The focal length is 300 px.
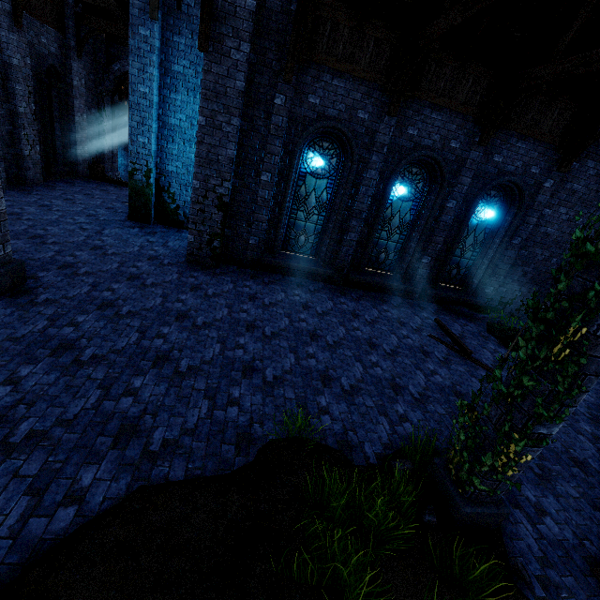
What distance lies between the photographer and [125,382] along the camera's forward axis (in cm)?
455

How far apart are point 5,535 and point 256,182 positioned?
27.6 feet

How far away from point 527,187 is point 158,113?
1263 centimetres

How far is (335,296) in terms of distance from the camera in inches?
381

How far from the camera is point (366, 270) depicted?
10.8 m

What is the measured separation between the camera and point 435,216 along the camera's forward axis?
994 centimetres

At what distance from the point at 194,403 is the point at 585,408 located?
8.95 meters

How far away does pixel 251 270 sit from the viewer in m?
9.94

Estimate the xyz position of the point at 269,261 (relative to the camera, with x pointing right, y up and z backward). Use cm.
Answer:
(-97, 124, -958)

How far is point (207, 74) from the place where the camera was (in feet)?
23.6

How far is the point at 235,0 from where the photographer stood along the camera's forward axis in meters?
6.67

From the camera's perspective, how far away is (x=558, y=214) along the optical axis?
1041 cm

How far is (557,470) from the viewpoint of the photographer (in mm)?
5137

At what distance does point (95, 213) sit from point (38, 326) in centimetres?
779

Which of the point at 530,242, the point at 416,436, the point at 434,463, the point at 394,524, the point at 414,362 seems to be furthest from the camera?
the point at 530,242

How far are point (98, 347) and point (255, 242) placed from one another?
558 cm

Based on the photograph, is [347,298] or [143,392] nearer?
[143,392]

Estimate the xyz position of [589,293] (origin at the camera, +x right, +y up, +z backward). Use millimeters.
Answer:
(2565, 54, -2660)

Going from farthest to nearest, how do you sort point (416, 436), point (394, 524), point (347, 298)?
point (347, 298), point (416, 436), point (394, 524)

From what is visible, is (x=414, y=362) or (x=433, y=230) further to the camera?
(x=433, y=230)

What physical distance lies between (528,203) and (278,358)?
10.1 m

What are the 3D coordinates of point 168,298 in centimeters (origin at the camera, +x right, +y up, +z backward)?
(-310, 3, -705)
